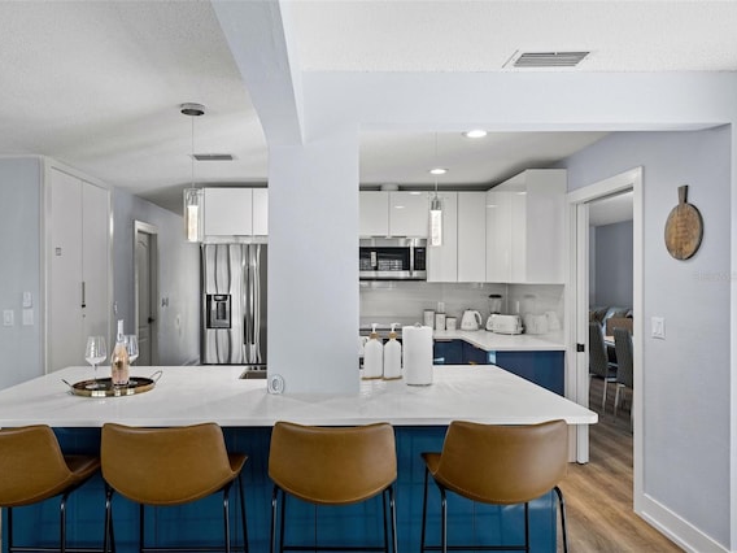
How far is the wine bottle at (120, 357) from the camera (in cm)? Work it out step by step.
Opposite edges: (120, 319), (120, 386)
Physical size: about 32.2 cm
Apparent size = 386 - 319 = 67 px
Focal length: about 530 px
Distance from the camera = focal length * physical size / apparent size = 530 * 32.2 / 67 = 254.7 cm
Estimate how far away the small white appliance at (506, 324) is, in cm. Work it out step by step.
Opposite edges: (486, 323), (522, 325)
Physical size: about 33.8 cm
Apparent size = sqrt((522 - 486)^2 + (325 - 323)^2) = 36 px
Distance from the camera = focal length * physical size / apparent size = 530 * 33.8 / 36 = 497.6 cm
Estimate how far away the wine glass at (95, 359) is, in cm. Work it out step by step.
Opposite edges: (95, 335), (95, 379)
Physical size: about 20.6 cm
Apparent size = 379 - 335 = 44 px
Distance from the camera = focal length * physical size / apparent size = 530 * 20.6 / 44 = 248.1 cm
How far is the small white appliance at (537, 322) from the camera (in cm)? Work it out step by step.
Opposite edges: (523, 323), (548, 323)
Physical size: about 23.0 cm
Apparent size = 548 - 523 = 25 px
Distance from the camera = focal length * physical size / apparent size = 530 * 23.0 / 25 = 487.6 cm
